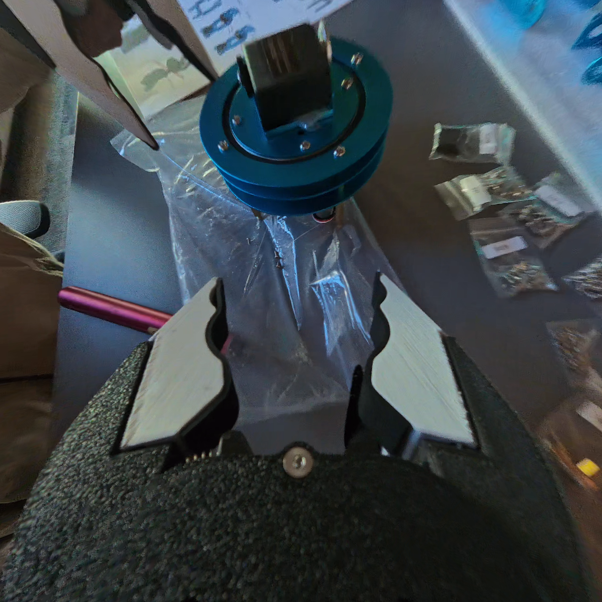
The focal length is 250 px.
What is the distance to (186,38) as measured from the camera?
0.593ft

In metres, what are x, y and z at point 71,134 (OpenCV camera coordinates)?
(-1.307, -0.946, 1.440)

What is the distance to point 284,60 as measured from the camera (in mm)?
131

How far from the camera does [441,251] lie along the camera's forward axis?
0.629ft

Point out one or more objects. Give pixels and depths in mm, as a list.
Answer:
- bag (293, 312): 195 mm

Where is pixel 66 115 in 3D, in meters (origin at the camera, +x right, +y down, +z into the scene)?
(-1.384, -1.093, 1.492)

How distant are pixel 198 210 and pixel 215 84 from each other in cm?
9.8

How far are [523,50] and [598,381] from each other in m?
0.285

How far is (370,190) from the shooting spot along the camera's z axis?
0.215m

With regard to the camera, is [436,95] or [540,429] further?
[436,95]

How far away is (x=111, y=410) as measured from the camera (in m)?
0.065

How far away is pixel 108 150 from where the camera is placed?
277 millimetres

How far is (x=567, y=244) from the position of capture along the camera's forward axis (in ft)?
0.591

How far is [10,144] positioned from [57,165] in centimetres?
42.9

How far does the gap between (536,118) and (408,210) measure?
13.3 cm

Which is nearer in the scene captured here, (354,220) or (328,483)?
(328,483)

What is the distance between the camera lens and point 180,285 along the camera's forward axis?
0.218m

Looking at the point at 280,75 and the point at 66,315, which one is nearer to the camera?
the point at 280,75
